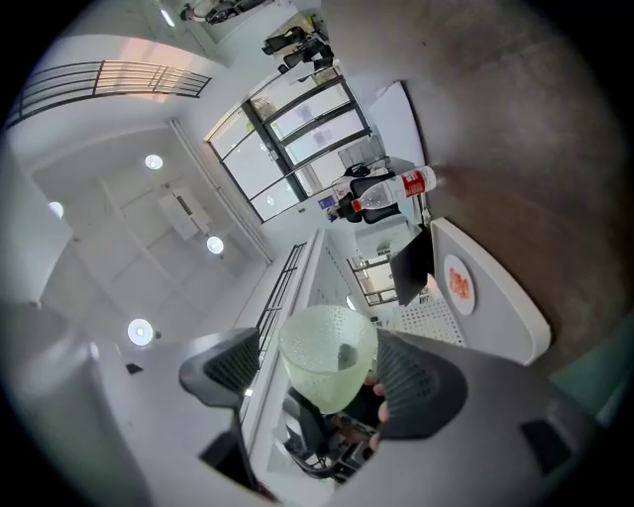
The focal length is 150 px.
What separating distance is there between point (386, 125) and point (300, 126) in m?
4.067

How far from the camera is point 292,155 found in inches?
143.66

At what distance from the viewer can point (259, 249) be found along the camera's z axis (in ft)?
16.227

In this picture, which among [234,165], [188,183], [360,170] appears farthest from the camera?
[234,165]

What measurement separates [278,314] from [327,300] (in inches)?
50.77

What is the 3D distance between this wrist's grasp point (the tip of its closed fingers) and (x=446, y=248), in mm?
421

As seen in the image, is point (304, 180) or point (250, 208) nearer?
point (304, 180)

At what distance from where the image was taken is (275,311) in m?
3.119

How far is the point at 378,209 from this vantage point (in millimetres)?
1411

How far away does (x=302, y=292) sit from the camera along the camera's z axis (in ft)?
9.110

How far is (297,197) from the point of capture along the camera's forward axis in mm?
4301

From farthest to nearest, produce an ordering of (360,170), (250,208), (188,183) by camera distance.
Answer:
(250,208) → (188,183) → (360,170)

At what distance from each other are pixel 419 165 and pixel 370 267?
507.7cm

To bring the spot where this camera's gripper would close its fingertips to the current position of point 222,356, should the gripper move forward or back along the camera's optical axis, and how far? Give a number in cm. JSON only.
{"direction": "back", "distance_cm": 5.6}

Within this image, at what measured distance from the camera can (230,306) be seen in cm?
391.7

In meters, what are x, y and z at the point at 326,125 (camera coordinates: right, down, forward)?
(0.192, -3.318, 3.045)

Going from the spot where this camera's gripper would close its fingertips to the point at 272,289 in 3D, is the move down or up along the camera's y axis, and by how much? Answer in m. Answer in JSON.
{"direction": "down", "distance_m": 0.791}

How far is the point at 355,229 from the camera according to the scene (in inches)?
168.71

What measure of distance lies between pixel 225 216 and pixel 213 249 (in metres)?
1.290

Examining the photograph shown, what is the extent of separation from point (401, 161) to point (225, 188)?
5.223m

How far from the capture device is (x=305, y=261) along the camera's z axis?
11.322ft

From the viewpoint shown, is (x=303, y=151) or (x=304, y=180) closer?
(x=303, y=151)

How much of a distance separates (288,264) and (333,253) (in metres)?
1.459

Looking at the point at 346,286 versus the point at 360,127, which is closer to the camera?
the point at 360,127

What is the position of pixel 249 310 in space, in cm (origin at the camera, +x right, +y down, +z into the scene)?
(-184.7, 141.9, 364.4)

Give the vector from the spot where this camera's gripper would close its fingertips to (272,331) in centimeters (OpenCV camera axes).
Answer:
(-90.7, 142.9, 263.4)

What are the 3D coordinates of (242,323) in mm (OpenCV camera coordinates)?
(-1918, 1664, 3339)
